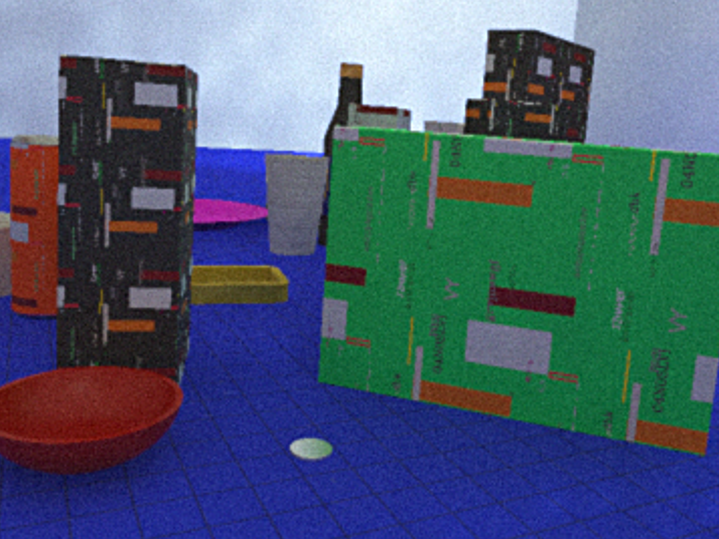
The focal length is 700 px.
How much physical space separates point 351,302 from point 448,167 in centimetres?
10.0

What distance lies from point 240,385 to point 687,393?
9.90 inches

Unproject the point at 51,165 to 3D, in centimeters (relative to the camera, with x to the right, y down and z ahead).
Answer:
(-22.0, -7.5, 50.3)

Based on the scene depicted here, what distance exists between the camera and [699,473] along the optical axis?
355 millimetres

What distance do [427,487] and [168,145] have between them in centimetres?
21.4

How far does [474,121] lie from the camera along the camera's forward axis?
0.600m

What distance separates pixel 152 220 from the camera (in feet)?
1.227

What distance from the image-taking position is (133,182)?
0.368 meters

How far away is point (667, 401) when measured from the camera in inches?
14.71

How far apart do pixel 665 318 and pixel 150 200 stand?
278 mm

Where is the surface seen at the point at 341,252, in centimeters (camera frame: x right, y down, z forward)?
(-1.1, -1.1, 42.1)

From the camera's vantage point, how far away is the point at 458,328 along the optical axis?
405 mm

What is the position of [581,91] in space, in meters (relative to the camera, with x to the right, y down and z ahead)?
(0.294, -0.237, 0.907)

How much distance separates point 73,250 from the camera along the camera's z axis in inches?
14.62

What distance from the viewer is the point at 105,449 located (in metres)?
0.300

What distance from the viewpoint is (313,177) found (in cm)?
80.1
